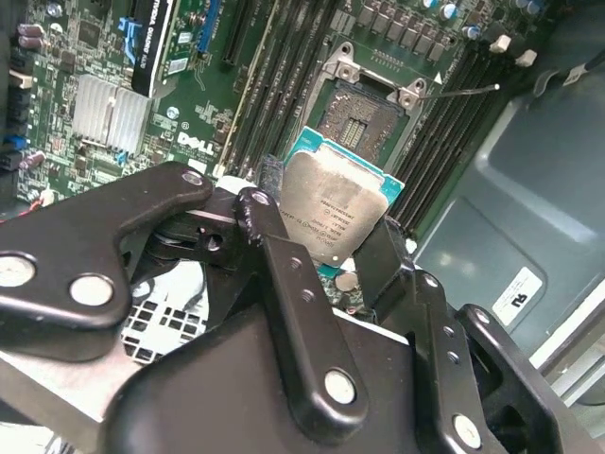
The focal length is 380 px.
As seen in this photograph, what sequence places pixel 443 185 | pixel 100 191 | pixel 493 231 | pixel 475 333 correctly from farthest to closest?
pixel 443 185 → pixel 493 231 → pixel 475 333 → pixel 100 191

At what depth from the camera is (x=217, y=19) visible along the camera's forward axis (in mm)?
235

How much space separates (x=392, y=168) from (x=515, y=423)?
8.31 inches

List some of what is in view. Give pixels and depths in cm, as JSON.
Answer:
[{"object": "thin lever", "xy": [462, 92], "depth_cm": 25.6}, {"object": "cpu", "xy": [336, 213], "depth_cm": 14.5}]

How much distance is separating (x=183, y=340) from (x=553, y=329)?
26.5 centimetres

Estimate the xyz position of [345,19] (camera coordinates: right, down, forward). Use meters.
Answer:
(0.028, -0.131, 0.237)

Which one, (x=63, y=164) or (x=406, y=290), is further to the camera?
(x=63, y=164)

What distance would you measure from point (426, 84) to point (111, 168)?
9.26 inches

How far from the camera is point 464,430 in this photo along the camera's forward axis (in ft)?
0.218

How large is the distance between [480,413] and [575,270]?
0.447 ft

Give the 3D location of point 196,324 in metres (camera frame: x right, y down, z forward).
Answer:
(-0.095, 0.090, 0.337)

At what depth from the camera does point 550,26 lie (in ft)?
0.791

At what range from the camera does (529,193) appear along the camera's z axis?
0.716ft

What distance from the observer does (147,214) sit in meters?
0.083

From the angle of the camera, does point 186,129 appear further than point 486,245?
Yes

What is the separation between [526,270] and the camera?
0.199 meters

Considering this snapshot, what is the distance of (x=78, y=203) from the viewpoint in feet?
0.246

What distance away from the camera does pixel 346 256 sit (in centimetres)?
15.5
